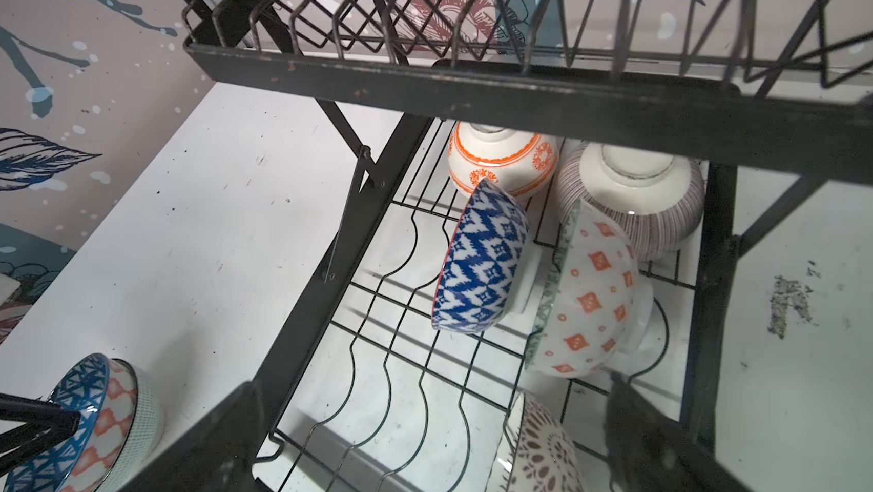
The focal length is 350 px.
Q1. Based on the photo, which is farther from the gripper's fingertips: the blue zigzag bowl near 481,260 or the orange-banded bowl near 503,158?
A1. The orange-banded bowl.

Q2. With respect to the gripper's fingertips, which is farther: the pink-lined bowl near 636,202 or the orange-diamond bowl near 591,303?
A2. The pink-lined bowl.

